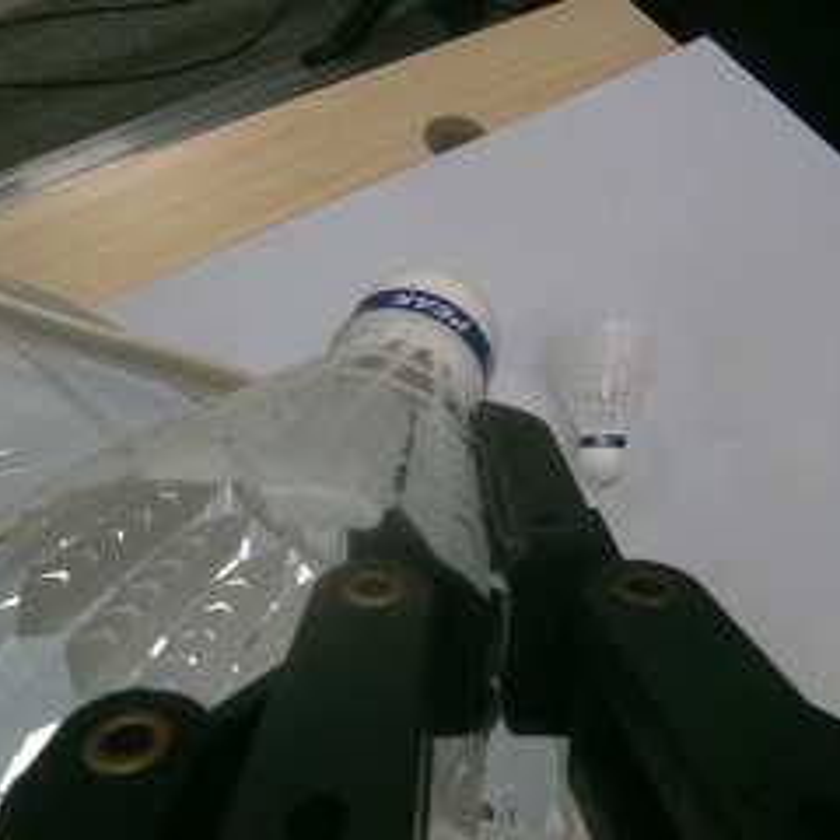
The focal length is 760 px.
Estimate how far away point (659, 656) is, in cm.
6.2
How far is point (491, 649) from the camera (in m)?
0.08
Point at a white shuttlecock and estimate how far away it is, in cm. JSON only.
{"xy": [600, 355], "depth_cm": 39.3}
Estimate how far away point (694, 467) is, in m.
0.43
